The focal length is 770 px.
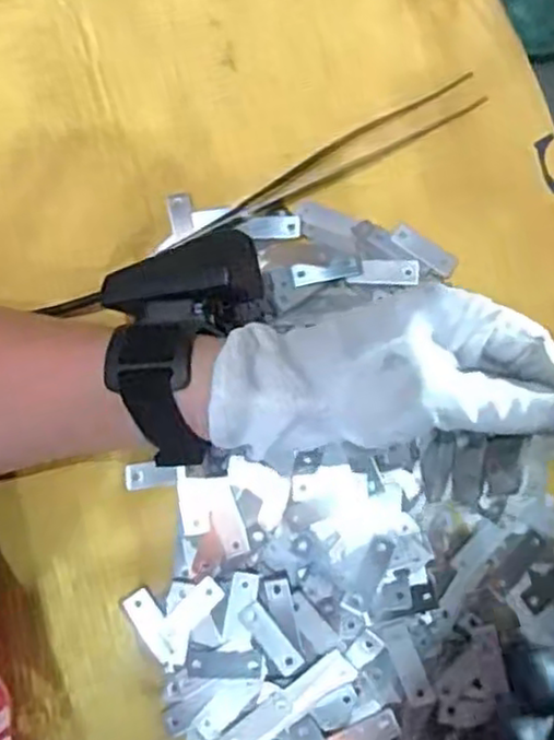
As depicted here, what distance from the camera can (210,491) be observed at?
0.370 meters

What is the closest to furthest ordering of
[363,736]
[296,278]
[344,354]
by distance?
[344,354] < [363,736] < [296,278]

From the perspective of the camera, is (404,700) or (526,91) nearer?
(404,700)

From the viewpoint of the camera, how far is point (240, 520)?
0.368 meters

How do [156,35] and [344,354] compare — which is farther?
[156,35]

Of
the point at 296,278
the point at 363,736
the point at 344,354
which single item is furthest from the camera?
the point at 296,278

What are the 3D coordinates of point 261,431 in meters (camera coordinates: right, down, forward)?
(-0.006, 0.023, 0.298)

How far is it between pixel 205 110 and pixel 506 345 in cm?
20.5

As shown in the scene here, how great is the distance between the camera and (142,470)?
1.227 ft

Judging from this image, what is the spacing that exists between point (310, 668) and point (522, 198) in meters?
0.250

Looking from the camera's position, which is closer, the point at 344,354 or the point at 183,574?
the point at 344,354

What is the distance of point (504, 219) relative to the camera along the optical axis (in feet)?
1.265

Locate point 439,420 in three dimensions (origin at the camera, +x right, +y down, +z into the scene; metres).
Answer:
(0.060, 0.018, 0.281)

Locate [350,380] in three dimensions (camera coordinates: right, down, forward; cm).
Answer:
(2.7, 0.4, 27.7)

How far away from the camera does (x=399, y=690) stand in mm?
348

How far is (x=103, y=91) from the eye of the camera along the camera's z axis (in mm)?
398

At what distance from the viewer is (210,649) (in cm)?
35.9

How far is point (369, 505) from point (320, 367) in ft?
0.347

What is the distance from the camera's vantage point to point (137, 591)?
36.4 centimetres

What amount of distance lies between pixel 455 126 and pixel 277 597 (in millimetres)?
252

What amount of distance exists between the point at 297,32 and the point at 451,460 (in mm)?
234

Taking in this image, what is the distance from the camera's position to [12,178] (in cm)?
40.1

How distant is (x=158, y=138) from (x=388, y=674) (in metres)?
0.285
